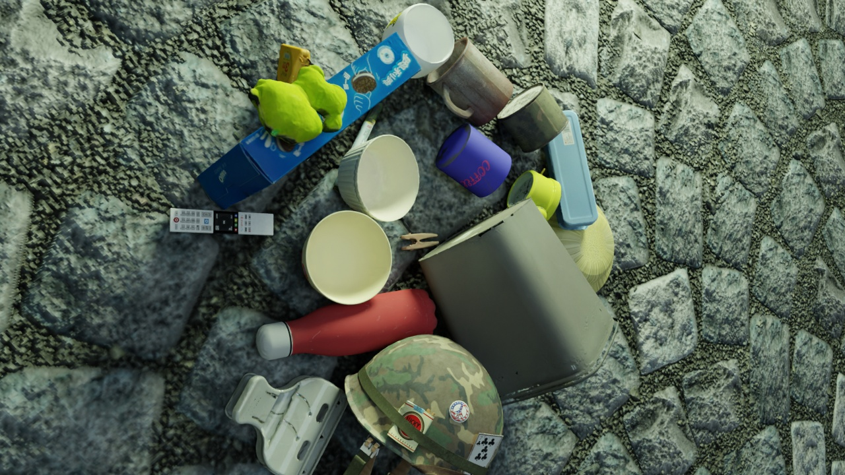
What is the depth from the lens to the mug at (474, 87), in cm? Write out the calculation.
Edges: (445, 61), (498, 114)
Actual span across the line of sight ≈ 11.2 cm
Span in pixels = √((498 − 445)² + (114 − 61)²) = 75 px
Focal length ≈ 610 px
Depth = focal length × actual span ÷ span in pixels = 610 × 11.2 ÷ 75 = 91.1 cm
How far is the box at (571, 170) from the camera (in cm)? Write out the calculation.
Edges: (563, 111), (586, 227)
Actual span across the line of sight ≈ 20.3 cm
Span in pixels = √((586 − 563)² + (227 − 111)²) = 118 px
Depth = focal length × actual span ÷ span in pixels = 610 × 20.3 ÷ 118 = 104.9 cm
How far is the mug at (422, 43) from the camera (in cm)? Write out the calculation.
Edges: (400, 12), (441, 65)
Actual span across the line of sight ≈ 9.8 cm
Span in pixels = √((441 − 400)² + (65 − 12)²) = 67 px
Depth = focal length × actual span ÷ span in pixels = 610 × 9.8 ÷ 67 = 89.2 cm
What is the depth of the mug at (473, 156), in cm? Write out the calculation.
Edges: (444, 140), (503, 182)
Actual span across the line of sight ≈ 11.1 cm
Span in pixels = √((503 − 444)² + (182 − 140)²) = 72 px
Depth = focal length × actual span ÷ span in pixels = 610 × 11.1 ÷ 72 = 94.0 cm
